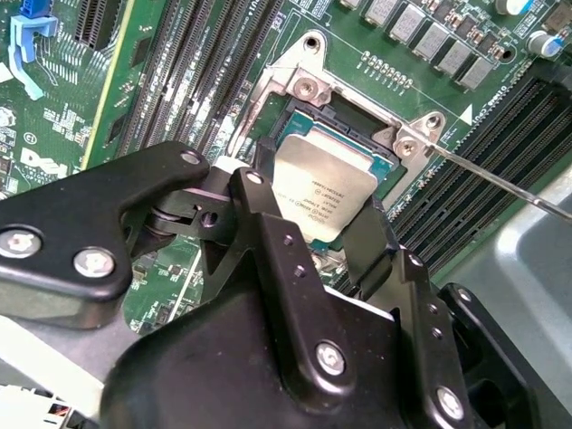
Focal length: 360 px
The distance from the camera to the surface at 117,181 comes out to 82 mm.
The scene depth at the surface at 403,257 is 116 mm.
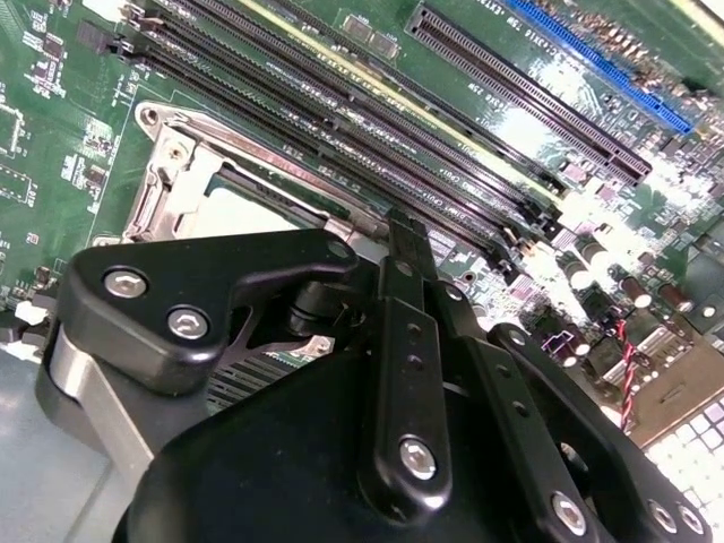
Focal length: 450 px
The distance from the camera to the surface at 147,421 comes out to 65 mm.
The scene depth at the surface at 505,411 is 81 mm.
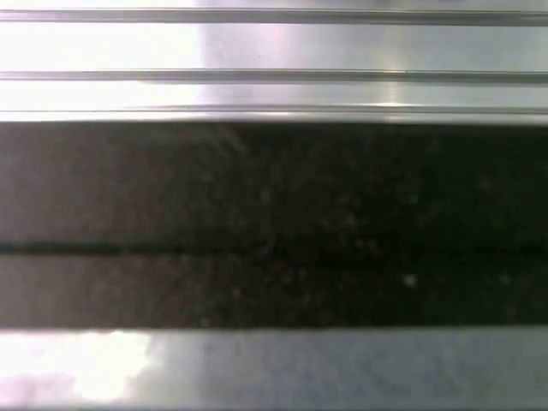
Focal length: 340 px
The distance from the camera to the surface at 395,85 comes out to 209 mm.
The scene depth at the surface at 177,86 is 206 mm.
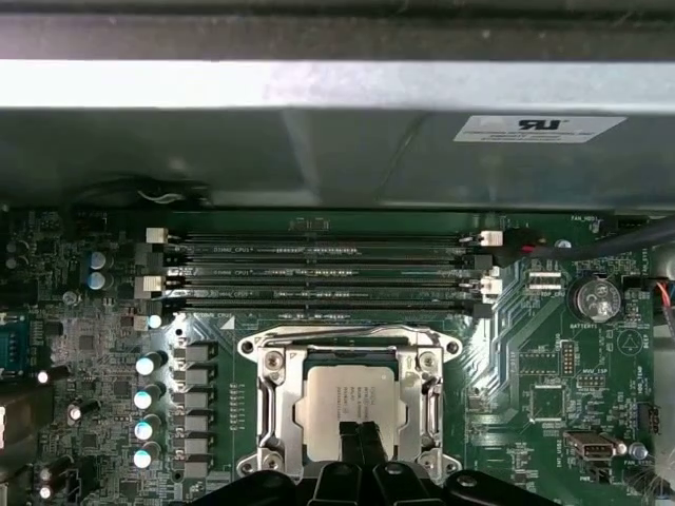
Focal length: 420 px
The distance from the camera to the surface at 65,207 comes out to 160 mm.
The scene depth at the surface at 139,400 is 182 mm.
